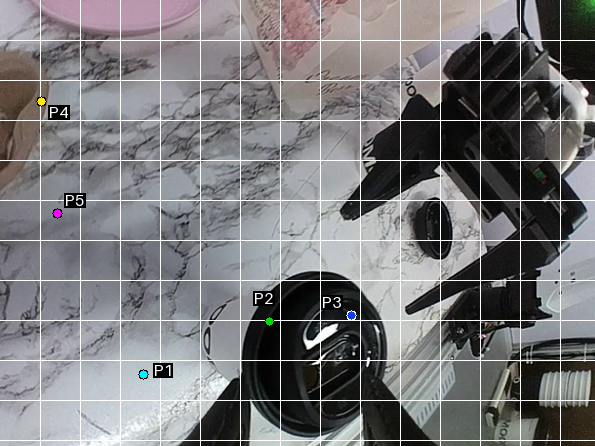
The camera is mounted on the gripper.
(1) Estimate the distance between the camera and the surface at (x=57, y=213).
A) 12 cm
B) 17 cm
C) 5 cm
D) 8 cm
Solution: B) 17 cm
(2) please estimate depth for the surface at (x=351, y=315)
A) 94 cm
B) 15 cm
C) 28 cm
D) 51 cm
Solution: B) 15 cm
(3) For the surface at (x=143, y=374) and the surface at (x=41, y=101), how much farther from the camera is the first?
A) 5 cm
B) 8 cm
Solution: A) 5 cm
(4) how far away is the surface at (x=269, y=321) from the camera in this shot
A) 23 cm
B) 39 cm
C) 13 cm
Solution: C) 13 cm
